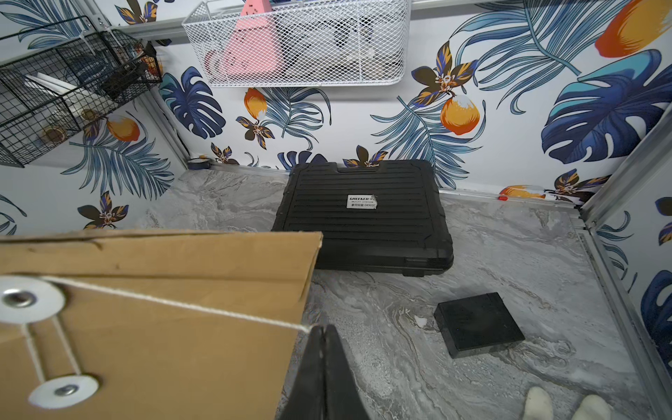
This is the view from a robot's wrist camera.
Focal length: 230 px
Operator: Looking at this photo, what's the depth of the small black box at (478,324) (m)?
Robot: 0.375 m
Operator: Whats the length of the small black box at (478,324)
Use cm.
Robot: 11.1 cm
